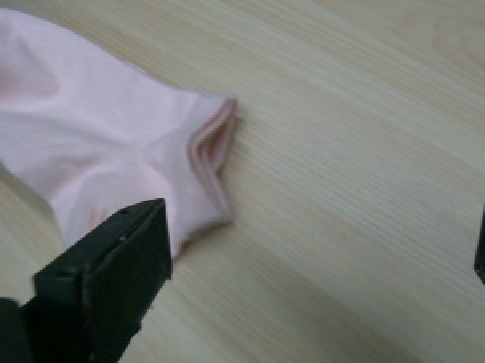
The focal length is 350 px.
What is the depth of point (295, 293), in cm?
13.8
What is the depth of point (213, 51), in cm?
19.5
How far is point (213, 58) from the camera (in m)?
0.193
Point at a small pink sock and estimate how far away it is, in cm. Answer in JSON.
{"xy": [109, 139], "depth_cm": 17.6}
